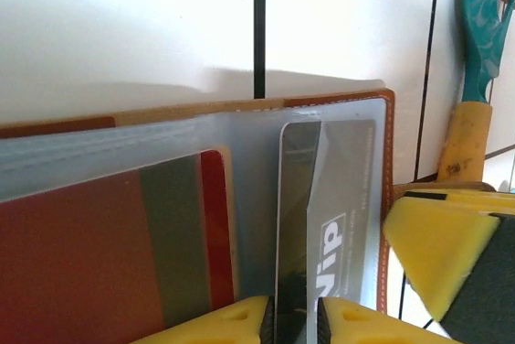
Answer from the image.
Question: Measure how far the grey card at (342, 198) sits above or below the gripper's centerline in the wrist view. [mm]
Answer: up: 17 mm

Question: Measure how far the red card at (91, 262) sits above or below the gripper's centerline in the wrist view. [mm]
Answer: up: 33 mm

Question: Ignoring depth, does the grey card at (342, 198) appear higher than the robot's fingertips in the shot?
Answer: yes

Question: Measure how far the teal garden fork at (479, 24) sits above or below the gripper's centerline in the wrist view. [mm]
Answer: up: 63 mm

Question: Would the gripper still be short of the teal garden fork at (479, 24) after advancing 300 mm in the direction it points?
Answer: no

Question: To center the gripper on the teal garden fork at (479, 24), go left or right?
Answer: right

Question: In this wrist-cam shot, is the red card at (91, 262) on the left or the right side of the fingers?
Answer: left

